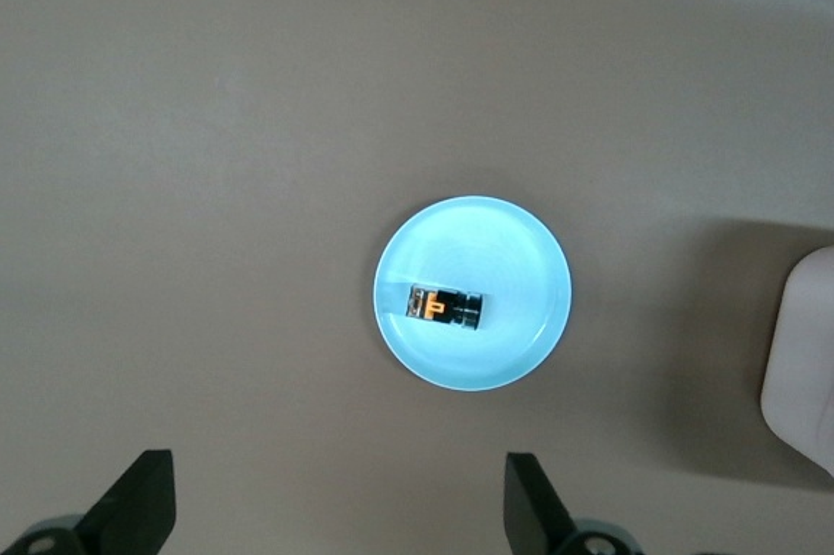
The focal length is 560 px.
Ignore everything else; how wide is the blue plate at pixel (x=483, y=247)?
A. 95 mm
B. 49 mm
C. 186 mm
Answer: C
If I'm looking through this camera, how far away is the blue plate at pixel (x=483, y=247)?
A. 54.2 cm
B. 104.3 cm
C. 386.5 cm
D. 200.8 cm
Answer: A
